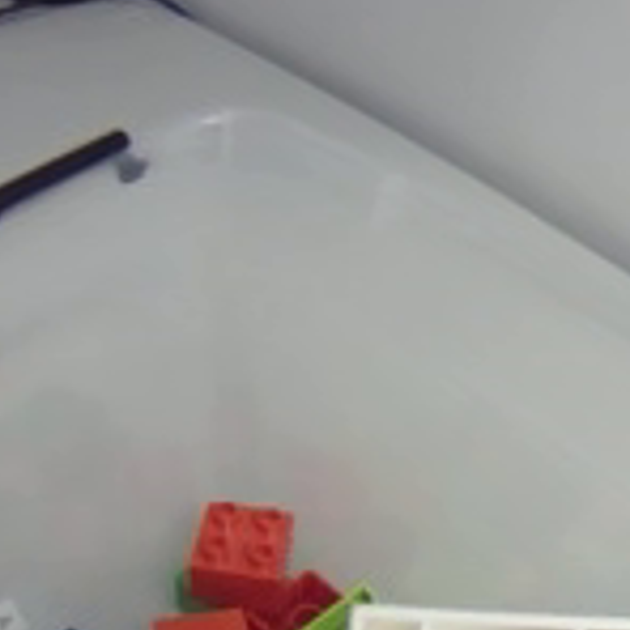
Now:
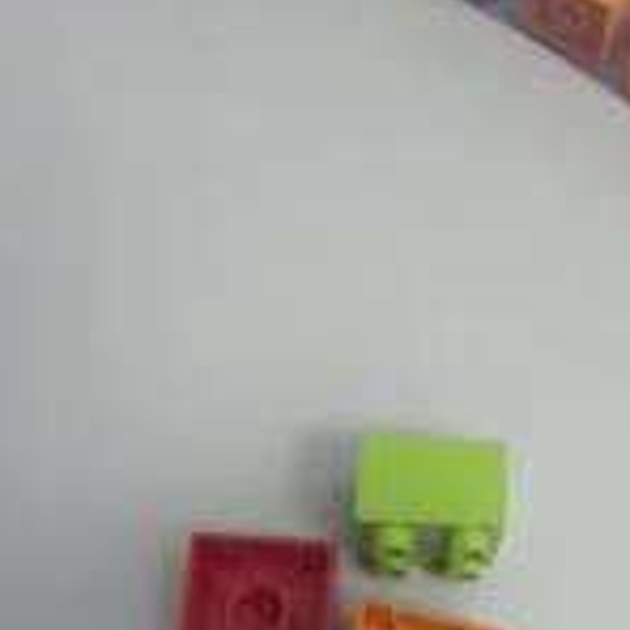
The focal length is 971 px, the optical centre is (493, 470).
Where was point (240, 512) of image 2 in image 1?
out of view
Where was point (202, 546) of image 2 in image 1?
out of view
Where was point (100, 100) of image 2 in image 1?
out of view
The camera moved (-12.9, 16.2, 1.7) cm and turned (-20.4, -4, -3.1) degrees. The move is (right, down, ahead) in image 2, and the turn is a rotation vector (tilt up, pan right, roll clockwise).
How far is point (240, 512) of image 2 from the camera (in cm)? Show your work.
Match in image 1: out of view, so can't triangulate
Depth by eye ≈ 22.6 cm
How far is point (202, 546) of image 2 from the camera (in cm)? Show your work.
Match in image 1: out of view, so can't triangulate
Depth by eye ≈ 20.2 cm
